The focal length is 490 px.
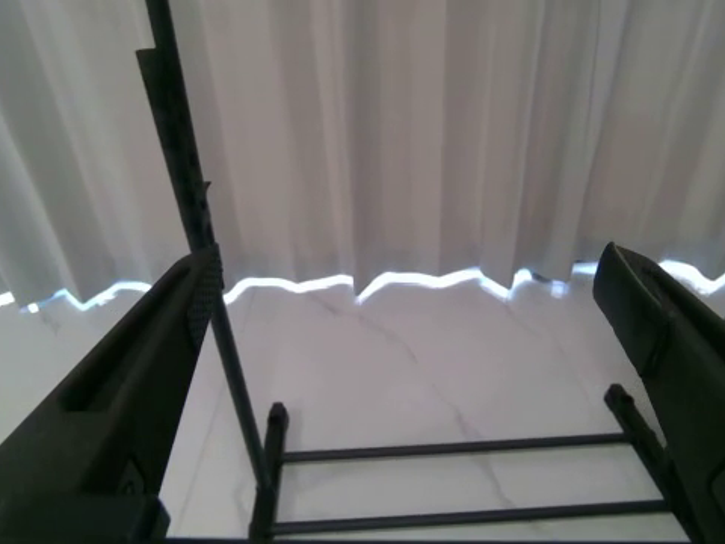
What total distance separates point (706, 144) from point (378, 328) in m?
0.969

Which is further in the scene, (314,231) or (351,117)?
(314,231)

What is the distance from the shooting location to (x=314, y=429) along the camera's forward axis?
3.343 feet

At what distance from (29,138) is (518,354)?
4.308 feet

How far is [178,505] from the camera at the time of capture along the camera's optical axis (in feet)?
2.869

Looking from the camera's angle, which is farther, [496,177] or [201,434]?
[496,177]

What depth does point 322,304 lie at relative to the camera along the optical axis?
4.520 feet

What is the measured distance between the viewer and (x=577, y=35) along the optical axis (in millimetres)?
1093

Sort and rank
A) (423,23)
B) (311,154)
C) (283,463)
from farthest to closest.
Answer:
(311,154)
(423,23)
(283,463)

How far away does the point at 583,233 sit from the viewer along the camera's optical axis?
1359 mm

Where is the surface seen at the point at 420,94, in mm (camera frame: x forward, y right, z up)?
(1183, 143, 431)

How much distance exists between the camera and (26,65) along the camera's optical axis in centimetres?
113.7

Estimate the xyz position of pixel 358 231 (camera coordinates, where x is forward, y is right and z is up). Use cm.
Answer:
(134.3, -0.8, 10.9)

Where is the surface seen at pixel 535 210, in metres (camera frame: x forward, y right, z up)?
(1.318, 0.472, 0.166)

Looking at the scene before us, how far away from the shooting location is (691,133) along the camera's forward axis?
120.8 centimetres

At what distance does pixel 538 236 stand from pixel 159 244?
3.530ft

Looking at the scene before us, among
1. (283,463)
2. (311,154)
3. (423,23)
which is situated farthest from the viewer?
(311,154)

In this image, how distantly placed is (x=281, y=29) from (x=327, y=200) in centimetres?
43.3

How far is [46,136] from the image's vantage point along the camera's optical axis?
4.008 feet

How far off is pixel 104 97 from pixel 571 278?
1319mm

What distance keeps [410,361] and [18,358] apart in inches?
38.67

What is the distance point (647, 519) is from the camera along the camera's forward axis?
0.807 meters
